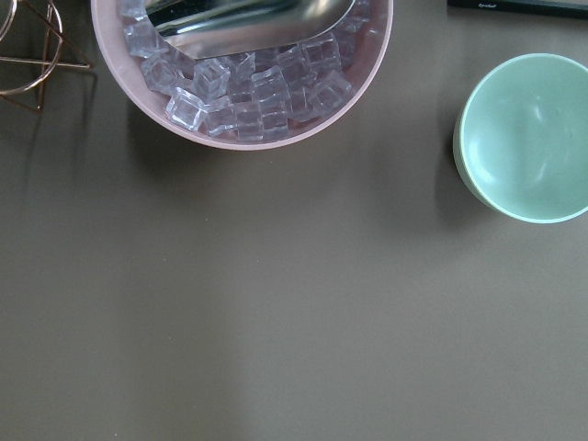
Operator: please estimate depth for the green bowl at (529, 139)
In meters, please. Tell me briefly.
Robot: The green bowl at (529, 139) lies at roughly 0.383 m from the camera.
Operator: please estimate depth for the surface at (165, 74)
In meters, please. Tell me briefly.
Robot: The surface at (165, 74) lies at roughly 0.318 m from the camera.
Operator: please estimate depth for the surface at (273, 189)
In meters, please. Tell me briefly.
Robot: The surface at (273, 189) lies at roughly 0.379 m from the camera.
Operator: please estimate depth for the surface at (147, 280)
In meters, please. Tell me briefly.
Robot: The surface at (147, 280) lies at roughly 0.372 m from the camera.
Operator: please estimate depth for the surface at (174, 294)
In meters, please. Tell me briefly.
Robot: The surface at (174, 294) lies at roughly 0.373 m from the camera.
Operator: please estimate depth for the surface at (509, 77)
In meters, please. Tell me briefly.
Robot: The surface at (509, 77) lies at roughly 0.348 m from the camera.
